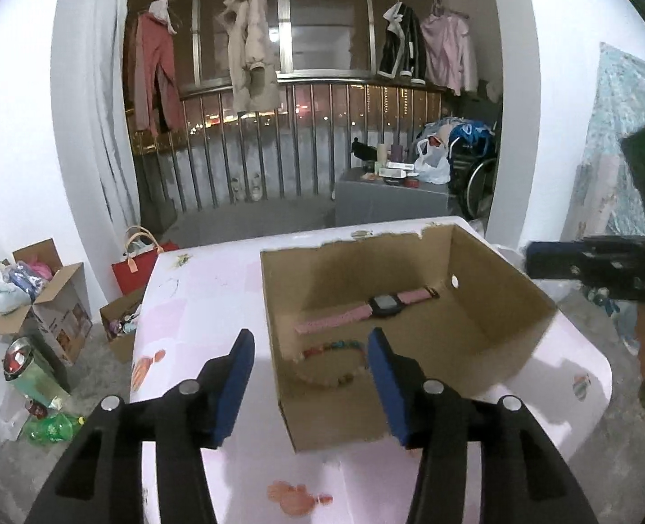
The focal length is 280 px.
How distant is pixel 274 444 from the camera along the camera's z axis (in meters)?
0.23

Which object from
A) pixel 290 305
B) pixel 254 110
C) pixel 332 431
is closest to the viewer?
pixel 332 431

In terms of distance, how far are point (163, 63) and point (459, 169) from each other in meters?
2.12

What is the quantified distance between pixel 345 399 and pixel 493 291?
264mm

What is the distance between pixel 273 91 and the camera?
1.52 metres

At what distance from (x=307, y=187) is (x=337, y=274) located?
2112 millimetres

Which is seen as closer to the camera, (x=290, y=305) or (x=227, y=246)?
(x=290, y=305)

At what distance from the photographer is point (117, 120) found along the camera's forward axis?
0.87 meters

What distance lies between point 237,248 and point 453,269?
0.44m

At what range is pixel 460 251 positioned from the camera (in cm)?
38.2

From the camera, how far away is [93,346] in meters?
0.87

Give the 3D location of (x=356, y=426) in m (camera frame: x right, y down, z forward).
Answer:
(0.030, 0.139, 0.203)

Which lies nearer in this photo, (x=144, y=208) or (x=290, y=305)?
(x=290, y=305)

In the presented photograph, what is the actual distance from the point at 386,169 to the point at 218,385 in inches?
52.88

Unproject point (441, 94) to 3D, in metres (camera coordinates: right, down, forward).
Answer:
(1.120, -1.561, 2.054)

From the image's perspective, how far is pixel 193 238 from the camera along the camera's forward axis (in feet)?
5.83

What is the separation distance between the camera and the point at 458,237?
14.92 inches

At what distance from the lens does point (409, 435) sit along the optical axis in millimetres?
61

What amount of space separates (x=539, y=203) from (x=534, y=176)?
0.531 ft

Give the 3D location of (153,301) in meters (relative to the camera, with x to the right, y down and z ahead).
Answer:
(-0.308, 0.072, 0.432)

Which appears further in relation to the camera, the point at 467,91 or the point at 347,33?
the point at 347,33

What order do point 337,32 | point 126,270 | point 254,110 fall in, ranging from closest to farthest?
point 126,270 < point 254,110 < point 337,32

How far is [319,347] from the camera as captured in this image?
0.34m
